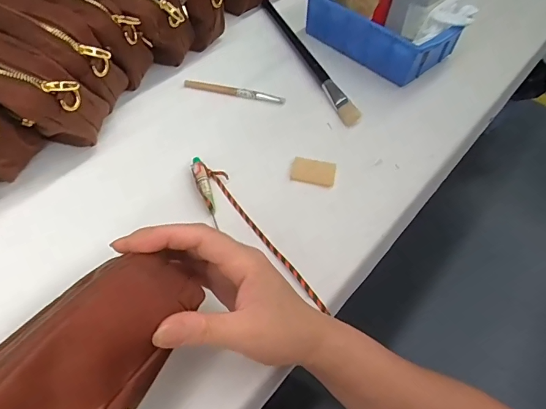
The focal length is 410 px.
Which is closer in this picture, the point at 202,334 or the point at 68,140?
the point at 202,334

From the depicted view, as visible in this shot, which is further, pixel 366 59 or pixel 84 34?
pixel 366 59

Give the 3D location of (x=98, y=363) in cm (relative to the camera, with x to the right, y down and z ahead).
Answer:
(-9.3, 8.5, 21.7)

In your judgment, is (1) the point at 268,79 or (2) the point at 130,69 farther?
(1) the point at 268,79

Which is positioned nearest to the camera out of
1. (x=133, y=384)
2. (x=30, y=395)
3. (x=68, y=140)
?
(x=30, y=395)

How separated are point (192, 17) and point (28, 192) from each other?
0.976 ft

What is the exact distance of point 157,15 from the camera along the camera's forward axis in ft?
1.56

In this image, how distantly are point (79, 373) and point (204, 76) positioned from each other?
0.42 metres

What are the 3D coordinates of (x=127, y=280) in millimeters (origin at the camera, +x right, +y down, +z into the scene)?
(-83, 43, 233)

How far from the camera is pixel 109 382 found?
22.2 centimetres

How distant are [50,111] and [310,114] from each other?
0.29 metres

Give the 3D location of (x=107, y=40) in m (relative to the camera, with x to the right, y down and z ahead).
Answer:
(-0.179, -0.178, 0.441)

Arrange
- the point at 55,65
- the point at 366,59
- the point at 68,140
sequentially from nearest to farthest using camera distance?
the point at 55,65 → the point at 68,140 → the point at 366,59

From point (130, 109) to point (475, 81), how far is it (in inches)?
19.87

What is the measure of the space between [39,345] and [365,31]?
52.9cm

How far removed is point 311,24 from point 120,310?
0.53m

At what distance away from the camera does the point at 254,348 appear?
0.831ft

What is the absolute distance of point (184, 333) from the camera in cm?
23.2

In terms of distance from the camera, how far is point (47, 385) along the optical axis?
0.668ft

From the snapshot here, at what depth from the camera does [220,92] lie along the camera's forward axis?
53.0 centimetres

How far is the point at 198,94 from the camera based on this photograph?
531 mm

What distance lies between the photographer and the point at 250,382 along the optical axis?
32.0cm

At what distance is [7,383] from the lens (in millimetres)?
193
